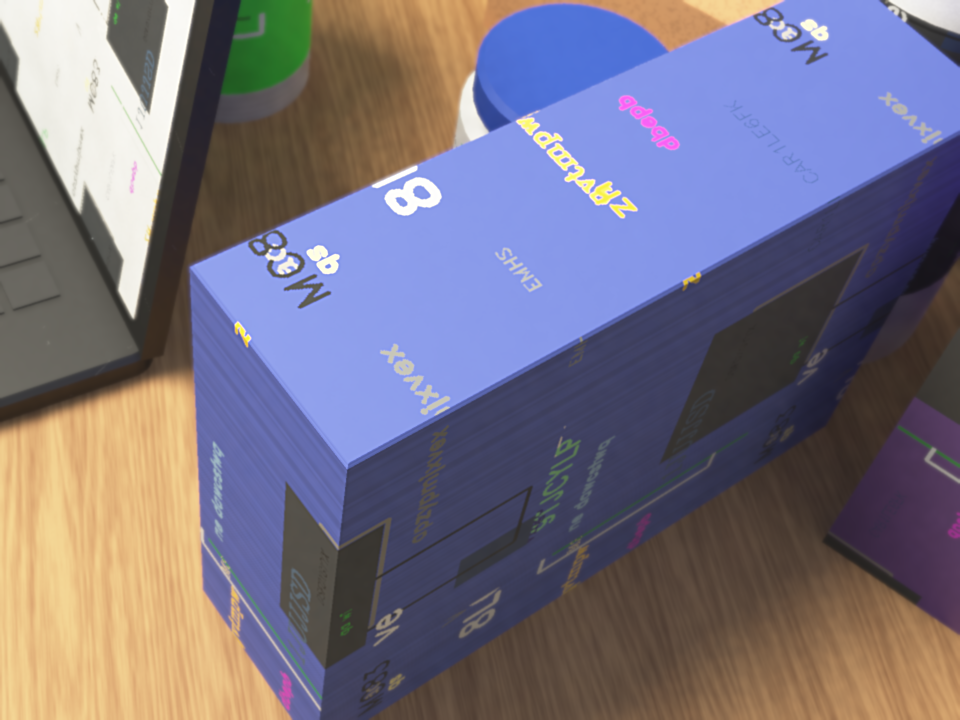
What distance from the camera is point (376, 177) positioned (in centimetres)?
56.3

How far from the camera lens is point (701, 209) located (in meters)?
0.36

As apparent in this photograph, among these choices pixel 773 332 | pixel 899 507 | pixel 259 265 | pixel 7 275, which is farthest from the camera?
pixel 7 275

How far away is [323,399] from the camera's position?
311 mm

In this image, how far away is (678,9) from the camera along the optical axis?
1.827 ft

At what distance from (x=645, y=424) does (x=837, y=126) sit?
0.305ft

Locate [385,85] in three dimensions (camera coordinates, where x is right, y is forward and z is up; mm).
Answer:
(-38, 594, 111)

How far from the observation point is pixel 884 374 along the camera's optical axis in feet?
1.77

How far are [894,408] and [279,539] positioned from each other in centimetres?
26.1

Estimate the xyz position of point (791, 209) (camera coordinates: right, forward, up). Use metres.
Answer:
(0.077, 0.362, 0.037)

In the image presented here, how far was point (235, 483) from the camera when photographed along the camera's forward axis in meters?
0.37

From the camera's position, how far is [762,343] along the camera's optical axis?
411 mm

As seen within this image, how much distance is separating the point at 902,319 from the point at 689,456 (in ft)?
0.41

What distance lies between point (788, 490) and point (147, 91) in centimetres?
24.7

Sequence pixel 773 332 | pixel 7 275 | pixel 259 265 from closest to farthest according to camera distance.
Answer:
1. pixel 259 265
2. pixel 773 332
3. pixel 7 275

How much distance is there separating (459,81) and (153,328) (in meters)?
0.19

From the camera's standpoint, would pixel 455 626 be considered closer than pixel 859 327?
Yes

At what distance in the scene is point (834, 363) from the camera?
47.0 centimetres

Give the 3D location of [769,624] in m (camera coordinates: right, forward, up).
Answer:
(0.092, 0.471, -0.084)

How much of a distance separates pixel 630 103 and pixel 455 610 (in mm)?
147

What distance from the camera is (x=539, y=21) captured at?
1.497 feet

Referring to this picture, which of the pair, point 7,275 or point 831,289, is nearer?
point 831,289
